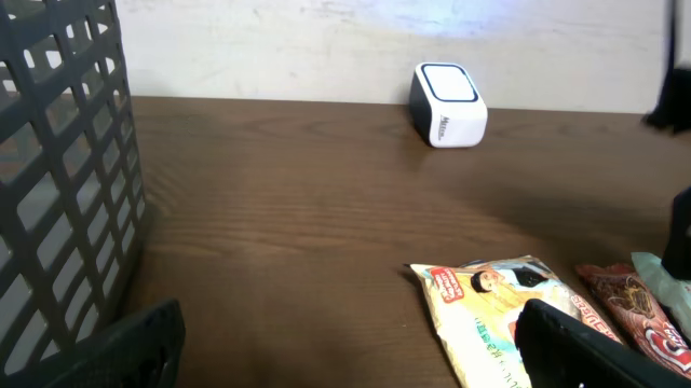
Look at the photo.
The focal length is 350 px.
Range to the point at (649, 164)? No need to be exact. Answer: around 54 centimetres
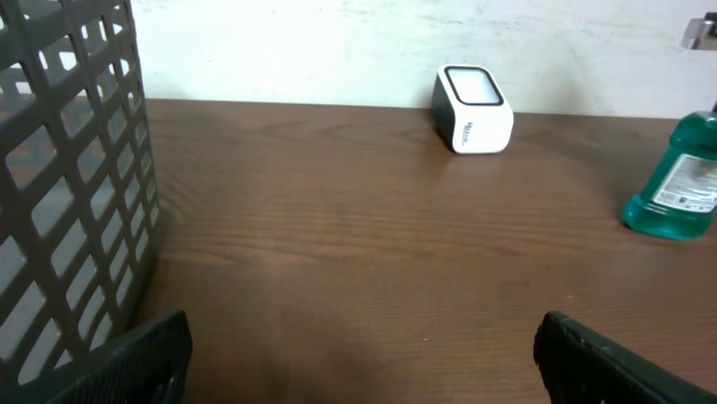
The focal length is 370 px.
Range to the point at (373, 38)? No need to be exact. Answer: around 53 centimetres
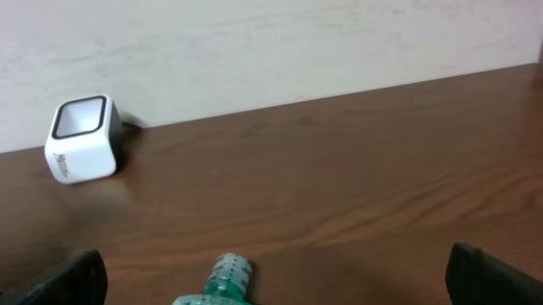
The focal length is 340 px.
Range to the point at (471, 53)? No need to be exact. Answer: around 58 centimetres
